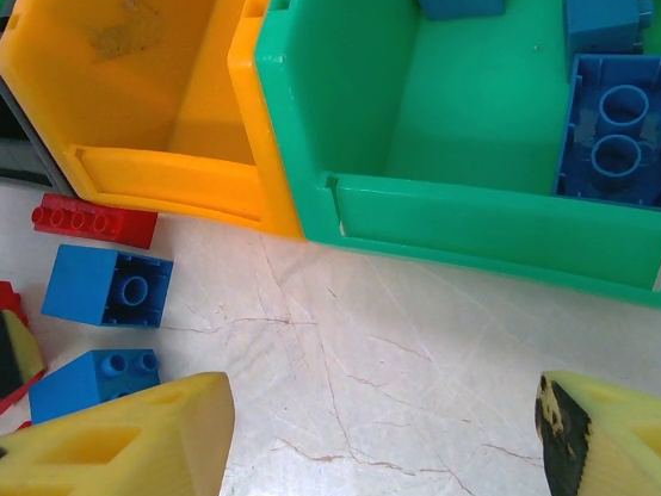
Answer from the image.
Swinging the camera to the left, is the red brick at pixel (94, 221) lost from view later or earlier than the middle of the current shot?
later
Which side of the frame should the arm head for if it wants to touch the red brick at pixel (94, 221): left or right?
left
